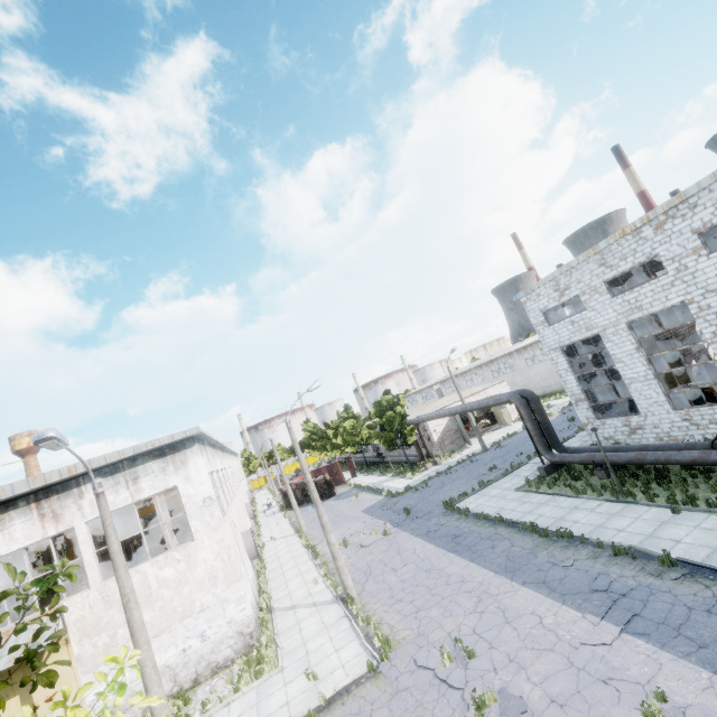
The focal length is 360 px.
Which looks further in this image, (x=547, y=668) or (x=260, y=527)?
(x=260, y=527)

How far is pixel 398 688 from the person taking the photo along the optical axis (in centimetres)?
1054

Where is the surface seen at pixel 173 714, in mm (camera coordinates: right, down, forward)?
(-7095, 13612, 13719)

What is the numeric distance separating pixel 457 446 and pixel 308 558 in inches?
880

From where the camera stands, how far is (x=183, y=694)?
1473cm

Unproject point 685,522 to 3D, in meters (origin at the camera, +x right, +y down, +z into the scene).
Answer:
(11.50, 5.78, 12.62)

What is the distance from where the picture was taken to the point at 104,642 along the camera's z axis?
14477 millimetres

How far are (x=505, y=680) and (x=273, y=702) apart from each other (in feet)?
25.9

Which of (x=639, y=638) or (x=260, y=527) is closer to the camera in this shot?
(x=639, y=638)

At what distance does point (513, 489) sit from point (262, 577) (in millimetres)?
17583

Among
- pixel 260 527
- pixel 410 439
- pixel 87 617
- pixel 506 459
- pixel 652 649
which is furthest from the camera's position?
pixel 260 527

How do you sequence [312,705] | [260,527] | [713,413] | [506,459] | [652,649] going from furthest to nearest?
1. [260,527]
2. [506,459]
3. [713,413]
4. [312,705]
5. [652,649]

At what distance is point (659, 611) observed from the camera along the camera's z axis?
9.54 m

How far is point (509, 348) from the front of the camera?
61.9m

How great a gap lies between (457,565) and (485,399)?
13.4m

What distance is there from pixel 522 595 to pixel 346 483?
36588 mm

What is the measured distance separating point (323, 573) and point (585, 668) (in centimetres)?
1555

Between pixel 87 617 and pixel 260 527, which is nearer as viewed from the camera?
pixel 87 617

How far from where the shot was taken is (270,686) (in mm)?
13008

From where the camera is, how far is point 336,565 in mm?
16922

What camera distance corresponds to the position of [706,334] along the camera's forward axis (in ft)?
54.0

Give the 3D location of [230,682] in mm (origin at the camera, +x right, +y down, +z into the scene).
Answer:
(-4987, 12609, 13938)

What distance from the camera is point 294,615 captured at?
17578mm
